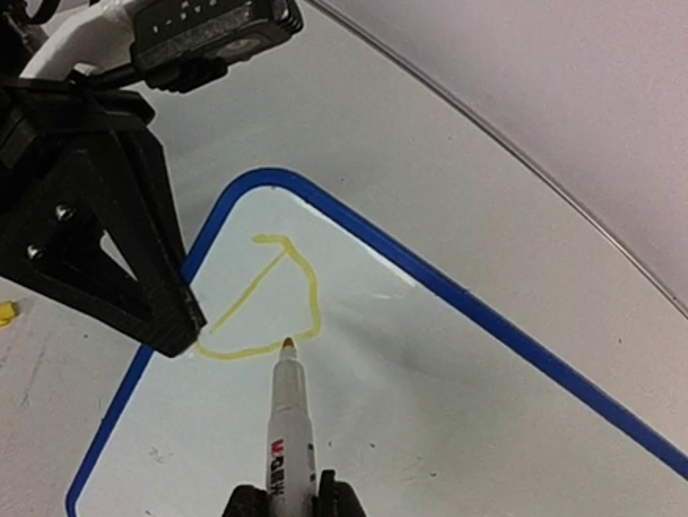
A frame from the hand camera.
Q: What's the camera depth reading for the surface at [457, 66]?
A: About 0.591 meters.
Q: How long would a straight line from the surface at [52, 472] to the surface at [214, 74] be?
A: About 0.238 meters.
Q: Figure out whether the surface at [214, 74] or the surface at [677, 249] is nearer the camera.
A: The surface at [214, 74].
Q: how far between the surface at [562, 314] and the surface at [457, 66]
A: About 0.312 meters.
Q: Which sits closer to the camera, the surface at [145, 70] or the surface at [562, 314], in this frame?
A: The surface at [145, 70].
Q: From where this photo was taken, how far away is the surface at [52, 472]?
A: About 0.262 meters.
Q: What's the depth to the surface at [679, 279]?
A: About 0.512 meters.
